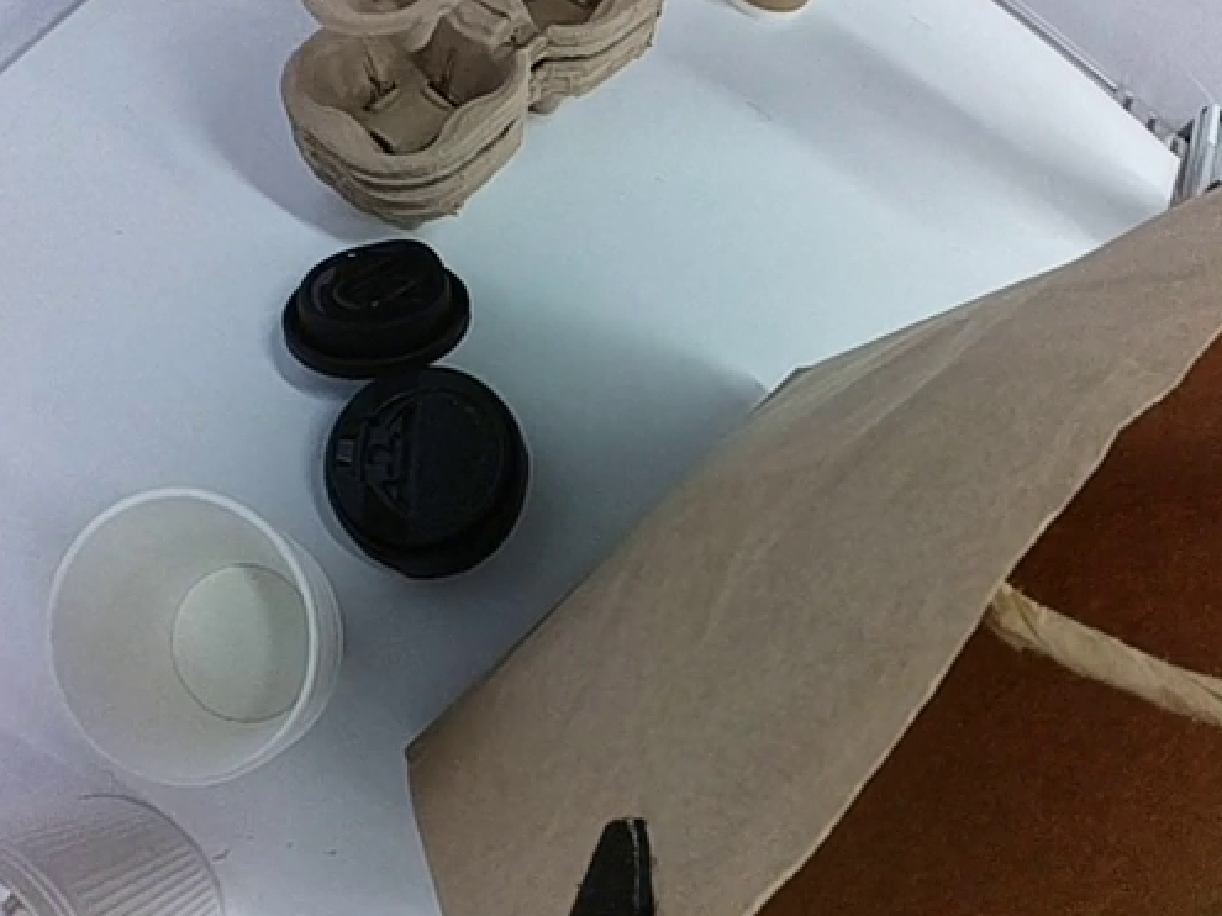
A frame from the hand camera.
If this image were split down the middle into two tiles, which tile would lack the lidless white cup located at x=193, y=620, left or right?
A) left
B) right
B
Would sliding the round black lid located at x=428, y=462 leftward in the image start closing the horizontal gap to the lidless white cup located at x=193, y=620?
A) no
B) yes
B
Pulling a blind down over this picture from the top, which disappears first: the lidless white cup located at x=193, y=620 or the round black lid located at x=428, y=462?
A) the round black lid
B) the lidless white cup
A
